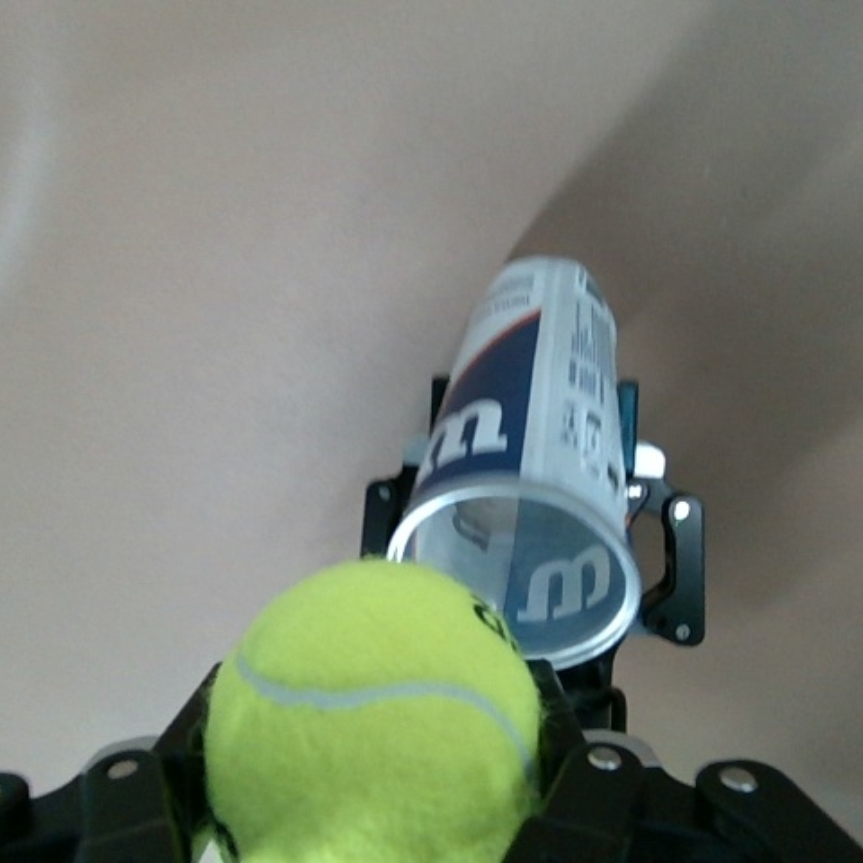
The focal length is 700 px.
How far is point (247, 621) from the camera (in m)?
0.585
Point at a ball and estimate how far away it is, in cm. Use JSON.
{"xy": [373, 720], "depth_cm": 10.5}
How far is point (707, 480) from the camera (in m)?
0.428
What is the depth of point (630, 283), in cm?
36.9
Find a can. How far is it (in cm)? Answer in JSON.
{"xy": [542, 475], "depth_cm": 21.9}
